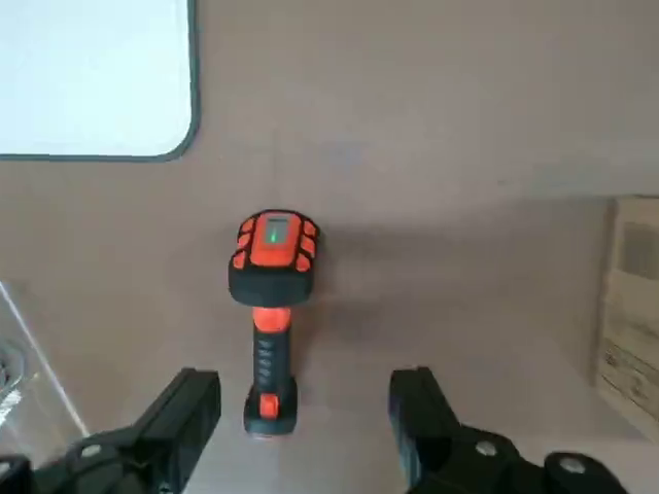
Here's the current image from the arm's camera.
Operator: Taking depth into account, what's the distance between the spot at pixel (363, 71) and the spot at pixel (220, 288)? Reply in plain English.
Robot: Roughly 24.9 cm.
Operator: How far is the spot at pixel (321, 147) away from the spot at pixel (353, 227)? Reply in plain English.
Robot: I'd say 8.2 cm.
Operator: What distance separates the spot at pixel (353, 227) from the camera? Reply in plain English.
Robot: Depth: 38.6 cm.
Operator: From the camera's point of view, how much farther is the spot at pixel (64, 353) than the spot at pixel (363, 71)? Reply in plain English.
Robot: The spot at pixel (64, 353) is 5.7 cm farther back.
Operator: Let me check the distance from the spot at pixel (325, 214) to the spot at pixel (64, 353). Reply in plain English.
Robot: Roughly 31.4 cm.
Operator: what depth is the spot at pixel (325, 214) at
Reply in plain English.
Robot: Looks like 38.4 cm.
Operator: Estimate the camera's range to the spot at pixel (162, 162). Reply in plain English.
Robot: Close to 38.0 cm.
